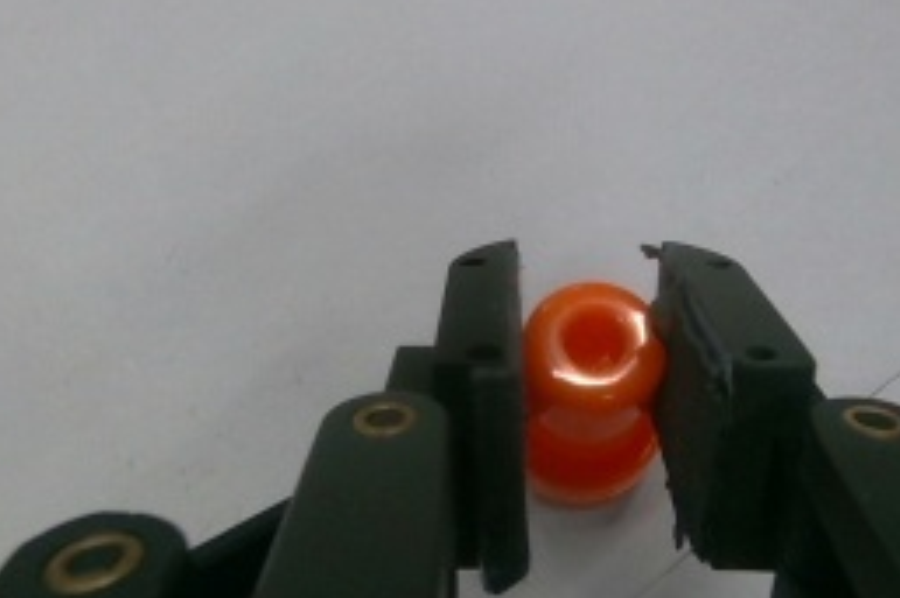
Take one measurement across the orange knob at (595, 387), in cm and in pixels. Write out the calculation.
Actual size ≈ 3.1 cm
Edges: (595, 285), (595, 501)
Apparent size = 501 − 285 = 216 px
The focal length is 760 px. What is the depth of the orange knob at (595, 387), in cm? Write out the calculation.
Distance from the camera = focal length × actual size ÷ apparent size = 760 × 3.1 ÷ 216 = 10.9 cm
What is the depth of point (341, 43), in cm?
15.6
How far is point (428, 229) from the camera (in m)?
0.139
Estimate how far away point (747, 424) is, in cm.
8.2
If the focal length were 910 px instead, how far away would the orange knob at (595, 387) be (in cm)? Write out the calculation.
Distance from the camera = focal length × actual size ÷ apparent size = 910 × 3.1 ÷ 216 = 13.1 cm
